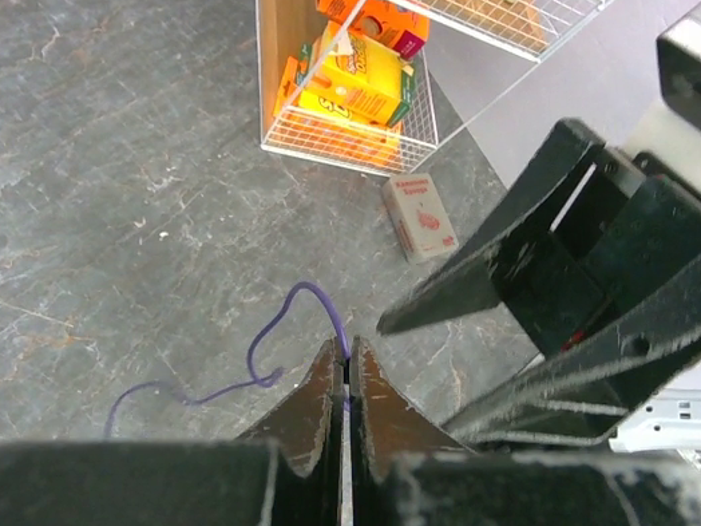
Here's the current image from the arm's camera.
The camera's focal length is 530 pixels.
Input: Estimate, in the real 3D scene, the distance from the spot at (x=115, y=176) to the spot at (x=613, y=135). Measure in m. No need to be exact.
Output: Around 0.61 m
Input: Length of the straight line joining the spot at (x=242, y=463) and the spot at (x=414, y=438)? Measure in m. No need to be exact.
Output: Around 0.05 m
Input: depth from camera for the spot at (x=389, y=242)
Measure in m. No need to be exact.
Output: Around 0.66 m
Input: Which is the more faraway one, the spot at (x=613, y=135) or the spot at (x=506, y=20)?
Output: The spot at (x=613, y=135)
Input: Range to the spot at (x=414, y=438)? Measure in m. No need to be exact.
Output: Around 0.08 m
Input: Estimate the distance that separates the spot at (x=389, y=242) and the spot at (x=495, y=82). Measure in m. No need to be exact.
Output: Around 0.32 m
